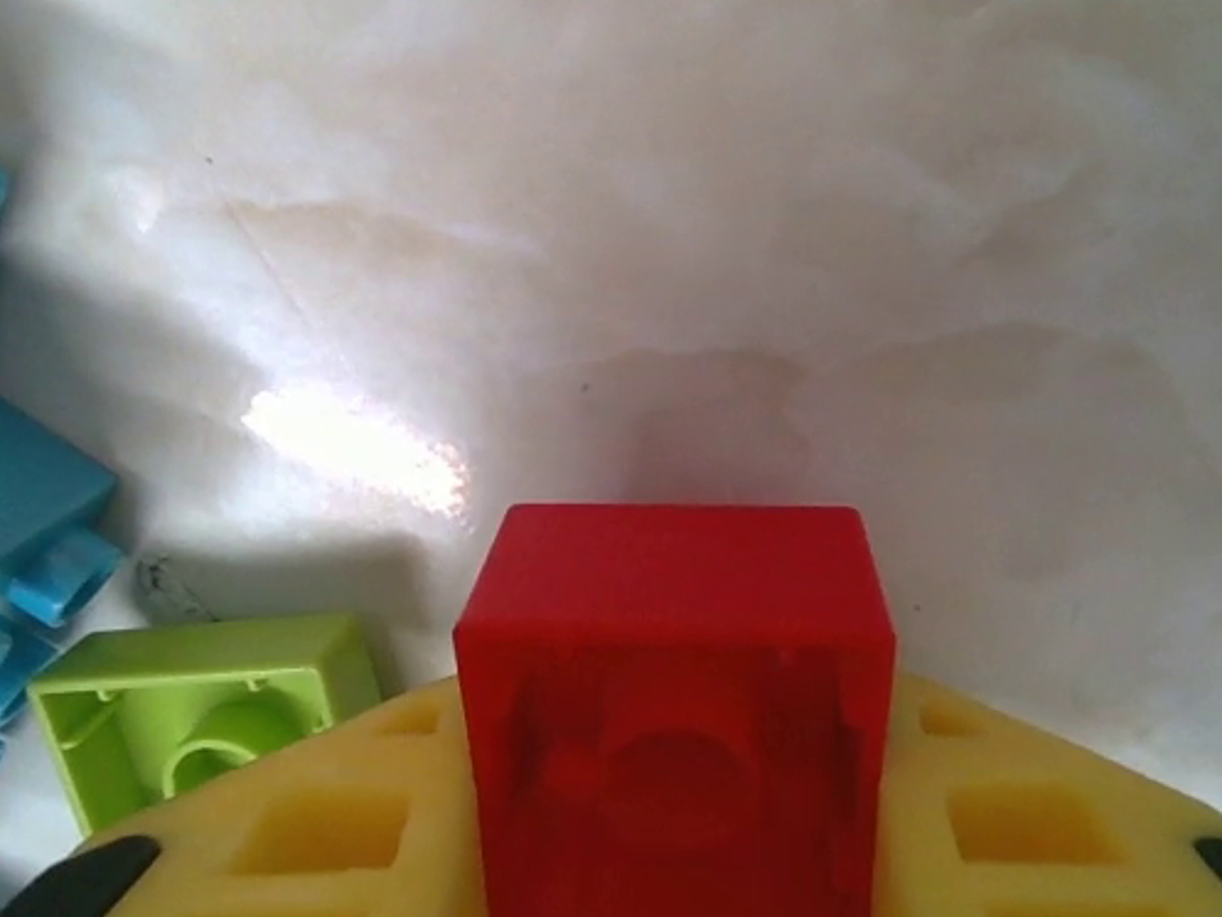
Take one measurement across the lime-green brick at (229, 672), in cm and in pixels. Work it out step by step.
Real size ≈ 3.2 cm
Edges: (53, 751), (352, 618)
Apparent size = √((352 - 53)² + (751 - 618)²) = 327 px
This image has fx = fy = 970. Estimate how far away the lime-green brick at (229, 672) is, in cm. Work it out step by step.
Depth = focal length × real size / apparent size = 970 × 3.2 / 327 = 9.5 cm
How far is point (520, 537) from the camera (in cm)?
8.1
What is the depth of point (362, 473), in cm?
10.1
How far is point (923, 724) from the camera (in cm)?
8.2
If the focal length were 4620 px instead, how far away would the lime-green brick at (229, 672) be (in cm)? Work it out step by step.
Depth = focal length × real size / apparent size = 4620 × 3.2 / 327 = 45.2 cm
